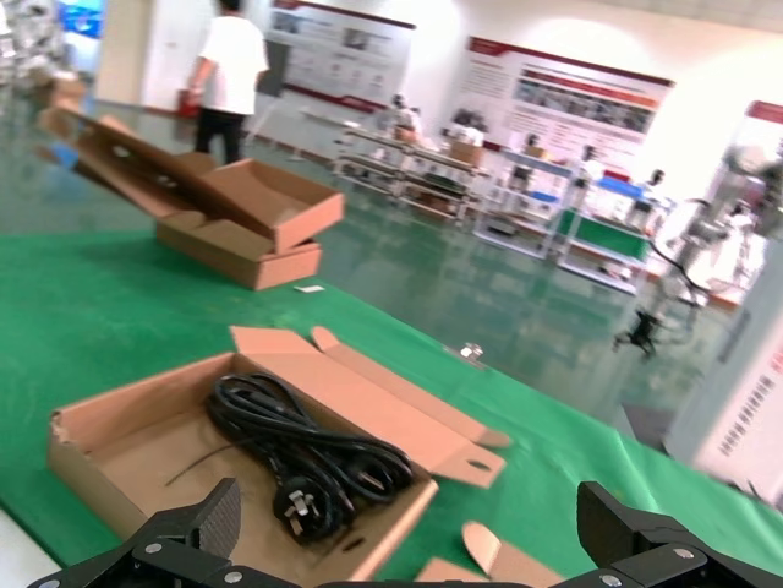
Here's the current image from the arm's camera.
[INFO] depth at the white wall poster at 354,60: 585.9 centimeters.
